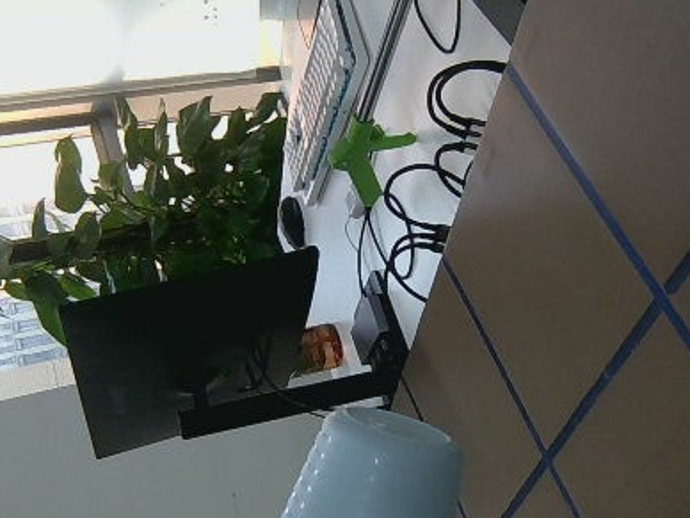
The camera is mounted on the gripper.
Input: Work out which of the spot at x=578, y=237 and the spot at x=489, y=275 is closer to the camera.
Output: The spot at x=578, y=237
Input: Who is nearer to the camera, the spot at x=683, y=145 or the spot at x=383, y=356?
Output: The spot at x=683, y=145
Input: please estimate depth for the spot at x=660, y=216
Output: 51.7 centimetres
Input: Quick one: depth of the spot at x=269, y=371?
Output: 125.0 centimetres
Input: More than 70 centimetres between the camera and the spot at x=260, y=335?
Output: Yes
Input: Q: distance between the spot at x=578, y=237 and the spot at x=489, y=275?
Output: 15.5 centimetres
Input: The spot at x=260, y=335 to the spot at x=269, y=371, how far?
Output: 11.3 centimetres
